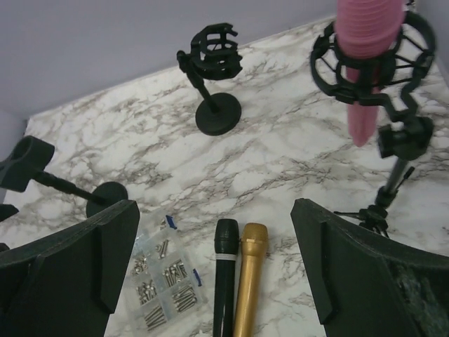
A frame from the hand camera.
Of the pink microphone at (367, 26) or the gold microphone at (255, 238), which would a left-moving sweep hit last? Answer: The gold microphone
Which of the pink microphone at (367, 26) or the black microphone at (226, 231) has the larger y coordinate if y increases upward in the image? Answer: The pink microphone
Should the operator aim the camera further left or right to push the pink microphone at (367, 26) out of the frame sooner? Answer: Left
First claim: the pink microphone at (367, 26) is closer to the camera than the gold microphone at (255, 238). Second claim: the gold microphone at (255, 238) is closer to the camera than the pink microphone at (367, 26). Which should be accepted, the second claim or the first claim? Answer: The first claim
